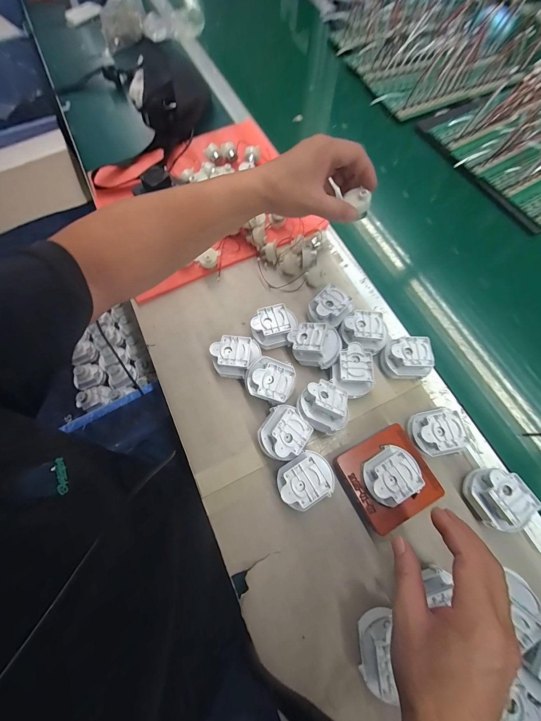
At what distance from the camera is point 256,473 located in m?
0.38

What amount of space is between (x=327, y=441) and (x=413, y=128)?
743mm

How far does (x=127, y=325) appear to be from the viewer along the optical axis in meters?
0.73

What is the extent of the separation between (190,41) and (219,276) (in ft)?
2.43

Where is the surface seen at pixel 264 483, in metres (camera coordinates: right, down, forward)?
(-0.009, 0.165, 0.378)

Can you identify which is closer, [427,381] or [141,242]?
[141,242]

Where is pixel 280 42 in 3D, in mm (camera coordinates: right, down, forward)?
(41, -1365, 1216)

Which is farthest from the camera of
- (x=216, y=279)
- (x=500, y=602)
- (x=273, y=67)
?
(x=273, y=67)

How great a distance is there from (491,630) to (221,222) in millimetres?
417

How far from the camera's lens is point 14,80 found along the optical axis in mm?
1146

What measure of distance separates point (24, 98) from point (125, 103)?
0.96 m

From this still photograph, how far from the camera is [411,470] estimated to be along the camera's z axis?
333 mm

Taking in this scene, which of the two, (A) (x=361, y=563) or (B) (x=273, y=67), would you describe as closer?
(A) (x=361, y=563)

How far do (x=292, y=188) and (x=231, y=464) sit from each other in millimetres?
348

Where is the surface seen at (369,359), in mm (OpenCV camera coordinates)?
(136, -2, 391)

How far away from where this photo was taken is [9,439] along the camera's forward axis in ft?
0.69

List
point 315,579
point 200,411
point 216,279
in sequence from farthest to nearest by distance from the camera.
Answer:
point 216,279, point 200,411, point 315,579

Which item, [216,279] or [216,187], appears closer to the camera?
[216,187]

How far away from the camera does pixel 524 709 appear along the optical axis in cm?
26.3

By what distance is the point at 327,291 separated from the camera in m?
0.43

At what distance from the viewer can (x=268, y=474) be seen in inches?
15.00

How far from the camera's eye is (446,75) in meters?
0.66

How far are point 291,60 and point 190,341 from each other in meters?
1.54
